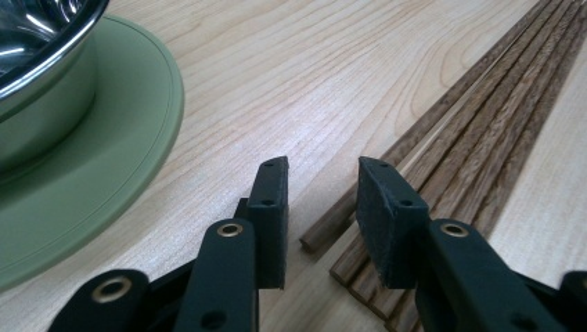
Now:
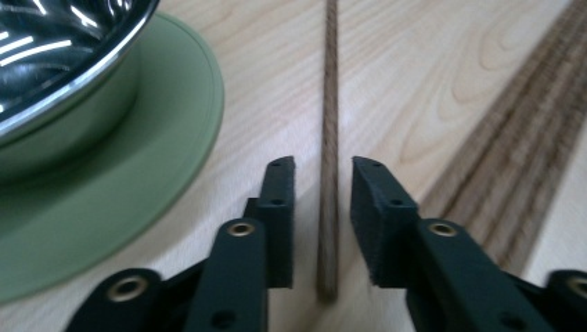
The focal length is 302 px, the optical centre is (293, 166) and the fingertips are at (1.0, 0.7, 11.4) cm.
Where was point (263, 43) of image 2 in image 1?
[228, 55]
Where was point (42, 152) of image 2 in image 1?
out of view
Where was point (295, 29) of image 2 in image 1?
[261, 42]
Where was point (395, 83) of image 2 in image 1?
[355, 98]
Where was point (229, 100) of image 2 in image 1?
[188, 111]
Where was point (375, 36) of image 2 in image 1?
[340, 51]
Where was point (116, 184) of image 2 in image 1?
[59, 190]
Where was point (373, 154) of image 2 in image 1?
[325, 168]
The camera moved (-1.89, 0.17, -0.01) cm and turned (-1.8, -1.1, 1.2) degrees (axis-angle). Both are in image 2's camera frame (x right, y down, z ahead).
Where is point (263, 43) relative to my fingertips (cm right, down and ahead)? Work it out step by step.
In image 1: (228, 55)
Lens distortion: small
Without the rotation = (228, 55) rotated by (1.8, 1.1, -1.2) degrees = (231, 46)
Disparity in x = 231 - 263 = -32 px
Pixels from centre = 231 - 293 = -62 px
Depth = (focal length · move right - pixels from centre · move ahead) / disparity = (302 · (-1.89) - (-62) · (-0.01)) / (-32) = (-570.78 - 0.62) / (-32) = -571.4 / (-32) = 17.9 cm
Right of the camera = (x - centre x) · depth / focal length = (263 - 293) · 17.9 / 302 = -1.8 cm
Down from the camera = (y - centre y) · depth / focal length = (43 - 166) · 17.9 / 302 = -7.3 cm
From the fingertips = (right, down, depth) - fingertips = (-1.8, -7.3, 17.9) - (1.0, 0.7, 11.4) = (-2.8, -8.0, 6.5) cm
Would closing now pinch that exact spot? no
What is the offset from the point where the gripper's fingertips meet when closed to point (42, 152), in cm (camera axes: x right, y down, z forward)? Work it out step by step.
In image 1: out of view, so can't triangulate
Depth by eye ≈ 10.8 cm
Right of the camera = (x - centre x) · depth / focal length = (42 - 293) · 10.8 / 302 = -9.0 cm
Down from the camera = (y - centre y) · depth / focal length = (152 - 166) · 10.8 / 302 = -0.5 cm
From the fingertips = (right, down, depth) - fingertips = (-9.0, -0.5, 10.8) - (1.0, 0.7, 11.4) = (-10.0, -1.2, -0.6) cm
Would closing now pinch that exact spot? no
